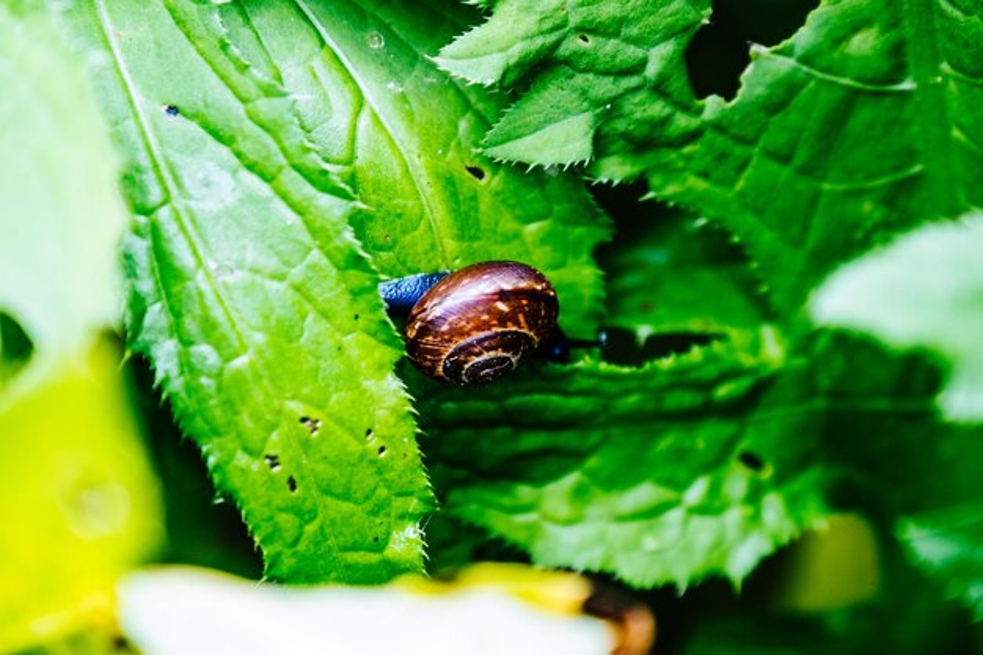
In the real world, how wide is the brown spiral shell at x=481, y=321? Approx. 21mm.
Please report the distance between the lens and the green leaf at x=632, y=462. Approx. 206mm.
